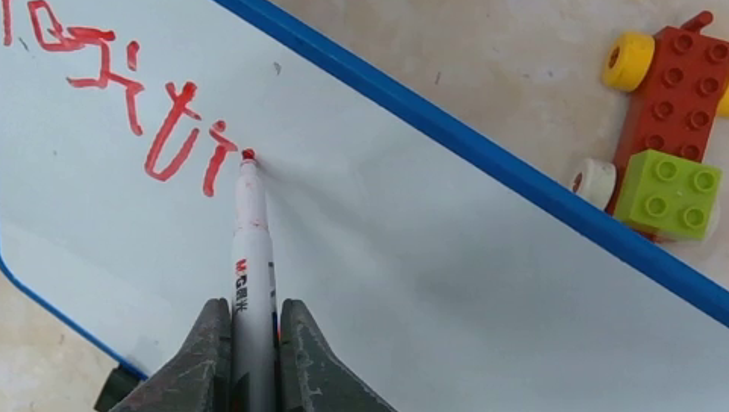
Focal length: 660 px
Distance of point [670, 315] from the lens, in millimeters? 160 mm.
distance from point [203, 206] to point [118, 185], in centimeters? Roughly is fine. 4 cm.
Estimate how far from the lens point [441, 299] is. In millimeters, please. 188 mm.
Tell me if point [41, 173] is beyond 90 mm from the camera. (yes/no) Yes.
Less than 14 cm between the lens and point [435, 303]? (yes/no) No.
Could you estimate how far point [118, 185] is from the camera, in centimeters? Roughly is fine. 22 cm.
